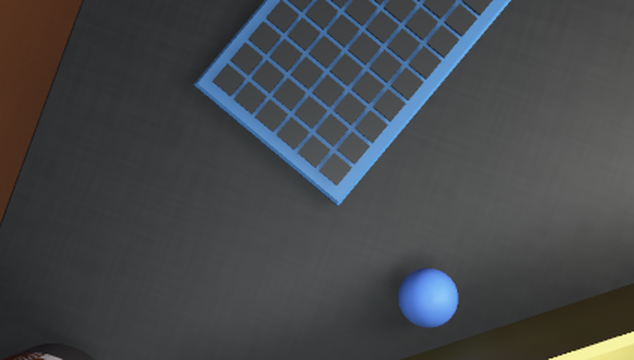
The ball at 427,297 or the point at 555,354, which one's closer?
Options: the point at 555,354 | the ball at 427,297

the point at 555,354

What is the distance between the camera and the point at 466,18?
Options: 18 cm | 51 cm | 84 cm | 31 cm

51 cm

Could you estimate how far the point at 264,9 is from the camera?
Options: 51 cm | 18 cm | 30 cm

51 cm

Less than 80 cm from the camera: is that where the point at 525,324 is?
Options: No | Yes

Yes

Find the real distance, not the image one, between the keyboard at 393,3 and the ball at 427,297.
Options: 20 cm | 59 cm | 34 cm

20 cm

